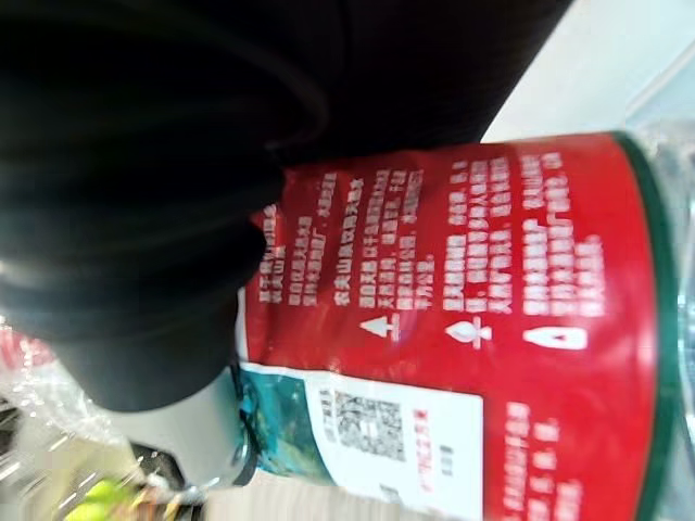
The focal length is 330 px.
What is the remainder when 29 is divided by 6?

The remainder is 5.

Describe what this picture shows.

A close-up, slightly blurred view of a clear plastic bottle lying on its side, its label printed with Chinese text, with a dark ribbed gripper part in front of it.

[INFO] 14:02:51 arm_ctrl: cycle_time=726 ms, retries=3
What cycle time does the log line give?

The log line gives a cycle time of 726 ms.

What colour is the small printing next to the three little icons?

White

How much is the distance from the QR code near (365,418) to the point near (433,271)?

3.1 cm

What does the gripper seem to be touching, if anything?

Seemingly a labelled plastic bottle

